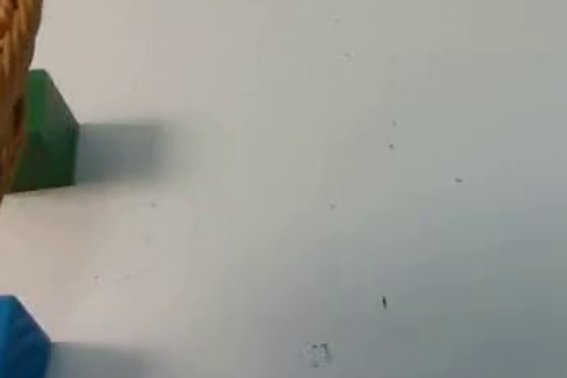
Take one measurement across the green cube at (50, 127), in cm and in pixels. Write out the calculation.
Real size ≈ 6.2 cm
Opposite edges: (42, 188), (56, 86)
Size in pixels = √((56 - 42)² + (188 - 86)²) = 103 px
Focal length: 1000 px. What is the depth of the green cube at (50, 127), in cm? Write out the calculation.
Depth = focal length · real size / size in pixels = 1000 · 6.2 / 103 = 60.2 cm
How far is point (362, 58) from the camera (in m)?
0.639
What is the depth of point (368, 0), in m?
0.667
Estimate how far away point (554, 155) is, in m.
0.579
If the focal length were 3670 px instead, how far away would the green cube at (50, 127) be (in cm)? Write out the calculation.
Depth = focal length · real size / size in pixels = 3670 · 6.2 / 103 = 220.9 cm
